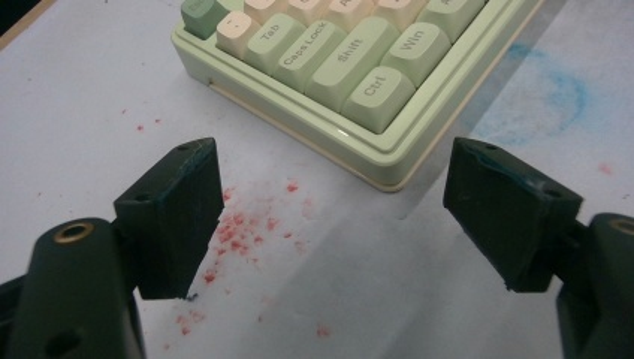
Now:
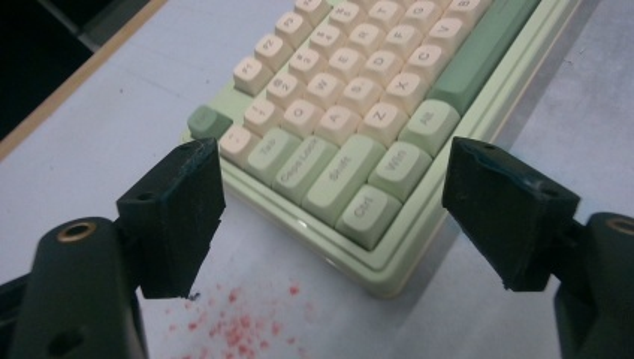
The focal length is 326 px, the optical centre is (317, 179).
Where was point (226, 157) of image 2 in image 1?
[222, 47]
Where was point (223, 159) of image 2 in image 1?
[219, 50]
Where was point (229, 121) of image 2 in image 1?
[226, 11]
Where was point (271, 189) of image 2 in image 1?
[272, 77]
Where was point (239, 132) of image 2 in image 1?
[239, 17]
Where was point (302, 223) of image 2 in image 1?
[304, 109]
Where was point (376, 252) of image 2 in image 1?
[385, 134]
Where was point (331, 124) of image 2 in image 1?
[341, 8]
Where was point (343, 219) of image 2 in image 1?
[351, 98]
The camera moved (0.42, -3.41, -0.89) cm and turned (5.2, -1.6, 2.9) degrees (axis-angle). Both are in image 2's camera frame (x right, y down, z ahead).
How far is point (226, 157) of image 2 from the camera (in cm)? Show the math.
Match in image 1: (222, 47)
Lens distortion: small
Without the rotation = (222, 47) rotated by (-5.2, 1.6, -2.9) degrees = (229, 86)
Parallax in y = 86 - 157 = -71 px
Pixels from centre = 86 - 179 = -93 px
Depth = (focal length * move down - pixels from centre * move ahead) / parallax = (326 * (-3.41) - (-93) * (-0.89)) / (-71) = (-1111.66 - 82.77) / (-71) = -1194.43 / (-71) = 16.8 cm
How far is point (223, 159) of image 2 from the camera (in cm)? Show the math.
Match in image 1: (219, 50)
Lens distortion: small
Without the rotation = (219, 50) rotated by (-5.2, 1.6, -2.9) degrees = (226, 89)
Parallax in y = 89 - 159 = -70 px
Pixels from centre = 89 - 179 = -90 px
Depth = (focal length * move down - pixels from centre * move ahead) / parallax = (326 * (-3.41) - (-90) * (-0.89)) / (-70) = (-1111.66 - 80.1) / (-70) = -1191.76 / (-70) = 17.0 cm
